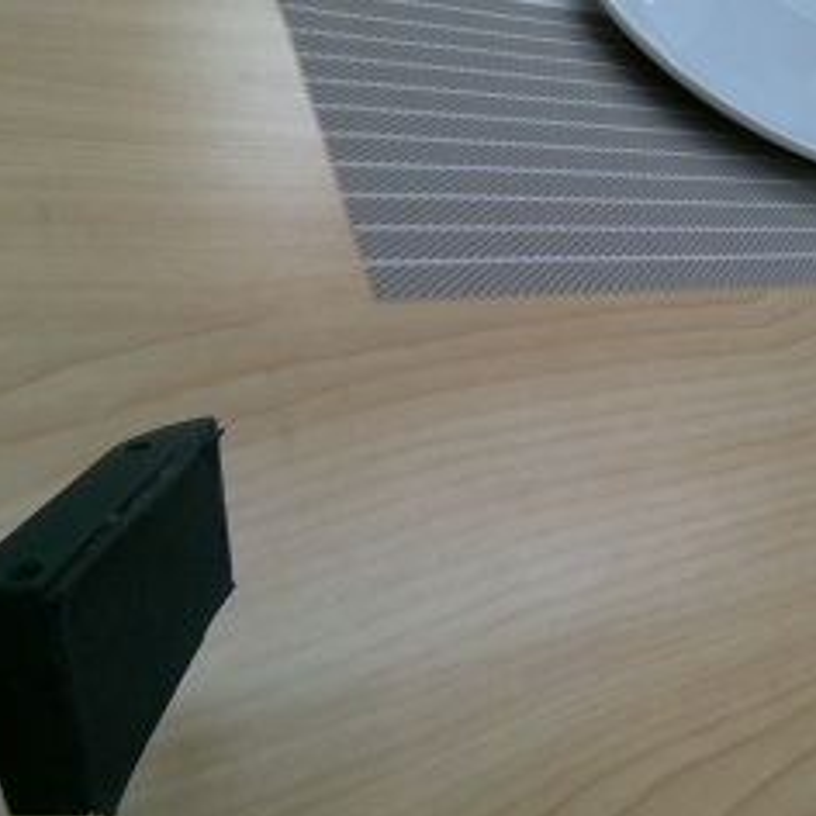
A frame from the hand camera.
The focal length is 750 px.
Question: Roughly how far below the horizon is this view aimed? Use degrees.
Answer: 54

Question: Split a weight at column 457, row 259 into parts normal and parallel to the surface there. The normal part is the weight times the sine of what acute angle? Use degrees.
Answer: 89

